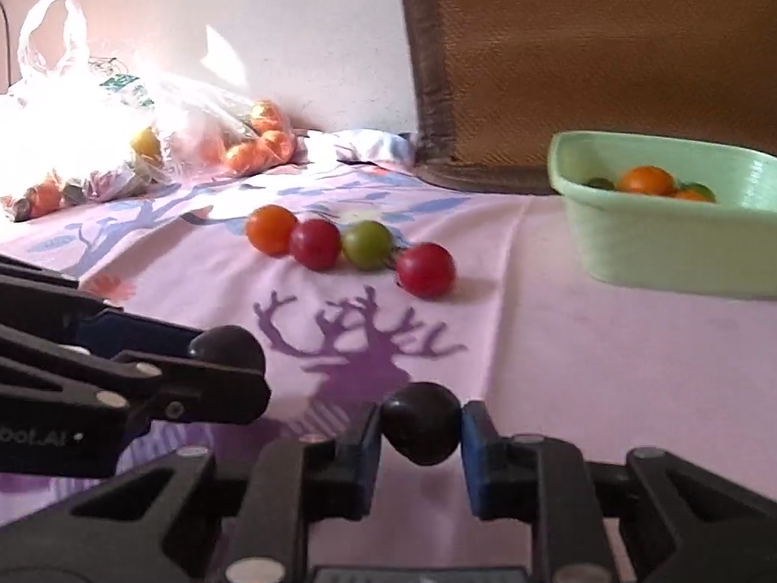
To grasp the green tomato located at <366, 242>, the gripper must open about 0.027 m.
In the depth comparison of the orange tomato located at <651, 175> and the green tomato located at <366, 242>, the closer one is the green tomato.
